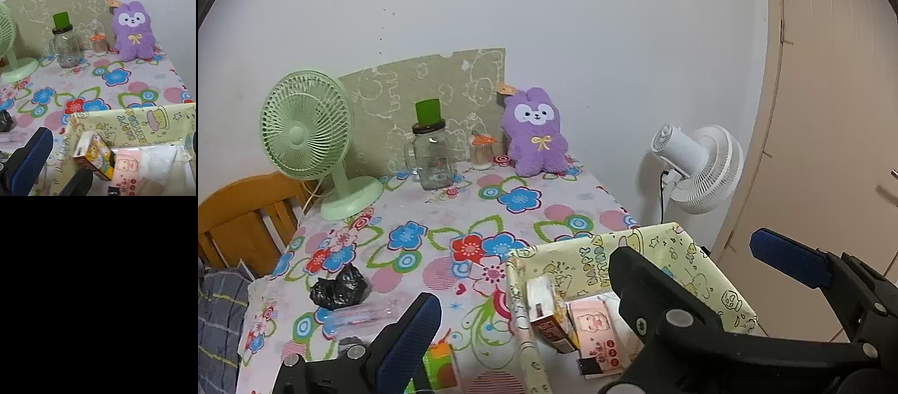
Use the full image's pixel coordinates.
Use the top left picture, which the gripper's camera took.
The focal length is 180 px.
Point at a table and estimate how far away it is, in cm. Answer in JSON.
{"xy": [124, 89], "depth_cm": 46.9}
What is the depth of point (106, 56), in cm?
65.6
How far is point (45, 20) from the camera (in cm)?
64.8
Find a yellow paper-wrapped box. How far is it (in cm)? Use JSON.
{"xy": [138, 119], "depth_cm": 26.5}
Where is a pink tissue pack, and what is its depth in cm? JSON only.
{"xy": [125, 174], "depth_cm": 25.0}
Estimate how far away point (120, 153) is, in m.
0.29
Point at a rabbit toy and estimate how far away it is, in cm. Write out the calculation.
Pixel: (134, 31)
Opposite edges: (114, 34), (151, 29)
Size in the image = sqrt((151 - 114)^2 + (34 - 29)^2) = 37 px
Physical size: about 12.8 cm
Depth = focal length * physical size / size in the image = 180 * 12.8 / 37 = 62.3 cm
